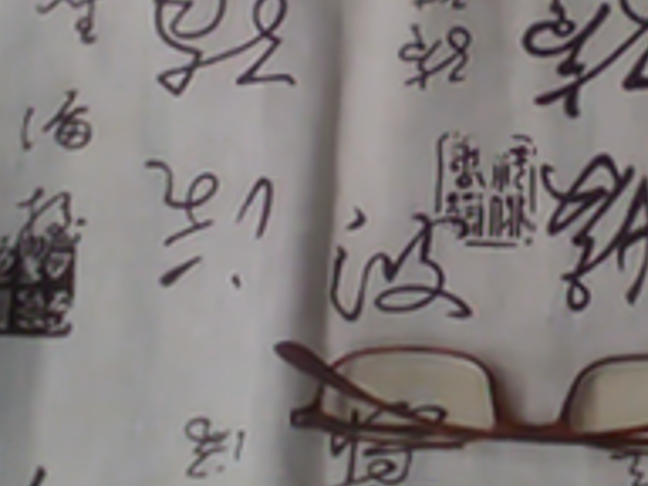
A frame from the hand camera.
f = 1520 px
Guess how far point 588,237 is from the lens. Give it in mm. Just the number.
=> 419
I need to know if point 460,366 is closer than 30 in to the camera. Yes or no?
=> yes
